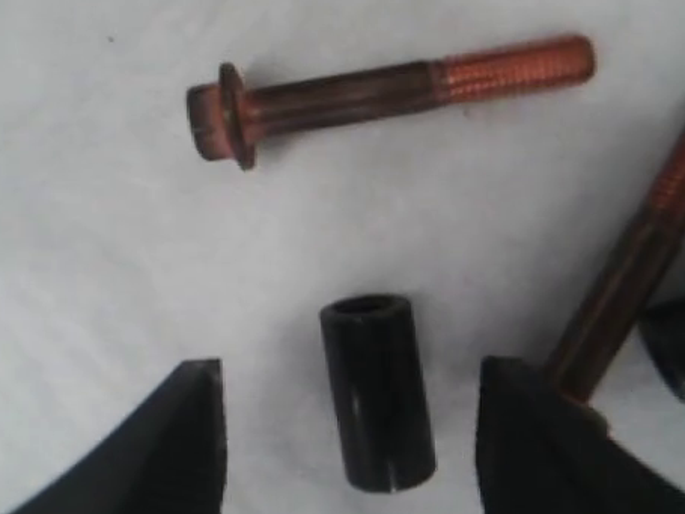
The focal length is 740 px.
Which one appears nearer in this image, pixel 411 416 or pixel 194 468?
pixel 194 468

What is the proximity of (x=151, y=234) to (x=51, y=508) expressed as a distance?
80mm

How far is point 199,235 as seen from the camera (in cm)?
15.0

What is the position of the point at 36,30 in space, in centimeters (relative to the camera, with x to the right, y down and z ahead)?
(-6.1, -4.5, 14.6)

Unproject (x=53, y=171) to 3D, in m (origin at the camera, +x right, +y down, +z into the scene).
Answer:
(-0.058, -0.017, 0.150)

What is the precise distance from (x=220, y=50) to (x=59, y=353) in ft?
0.232

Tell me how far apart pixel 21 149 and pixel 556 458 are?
118 mm

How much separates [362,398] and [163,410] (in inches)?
1.87

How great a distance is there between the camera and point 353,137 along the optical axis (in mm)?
145

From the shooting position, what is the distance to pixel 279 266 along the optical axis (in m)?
0.150

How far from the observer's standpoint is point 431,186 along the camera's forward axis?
14.5 centimetres

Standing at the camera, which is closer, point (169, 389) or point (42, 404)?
point (169, 389)

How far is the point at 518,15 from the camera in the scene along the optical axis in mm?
139

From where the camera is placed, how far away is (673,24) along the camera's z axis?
137 mm

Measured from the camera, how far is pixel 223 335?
0.153 metres

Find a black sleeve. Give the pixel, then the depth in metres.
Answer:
(378, 394), 0.136 metres

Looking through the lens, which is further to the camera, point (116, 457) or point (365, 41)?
point (365, 41)

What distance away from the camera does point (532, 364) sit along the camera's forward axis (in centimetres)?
14.9
